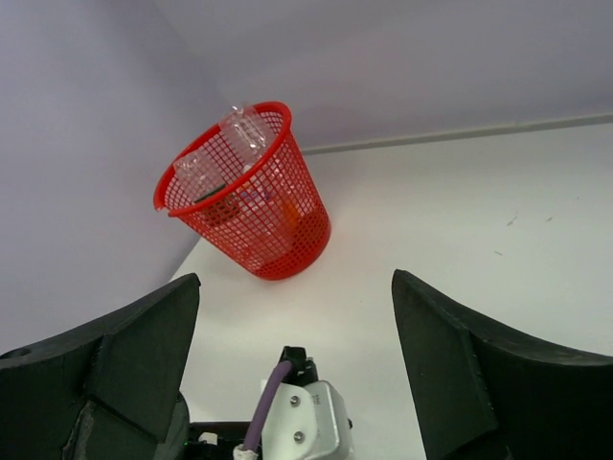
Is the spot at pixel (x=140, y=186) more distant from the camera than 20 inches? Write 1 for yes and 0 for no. 1
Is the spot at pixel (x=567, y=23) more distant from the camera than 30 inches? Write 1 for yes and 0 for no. 0
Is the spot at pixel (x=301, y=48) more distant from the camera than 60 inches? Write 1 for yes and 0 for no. 0
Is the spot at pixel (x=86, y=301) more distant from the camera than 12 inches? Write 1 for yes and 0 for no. 1
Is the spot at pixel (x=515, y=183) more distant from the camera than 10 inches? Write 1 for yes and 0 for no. 1
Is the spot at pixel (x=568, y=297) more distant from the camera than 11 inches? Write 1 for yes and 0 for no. 1
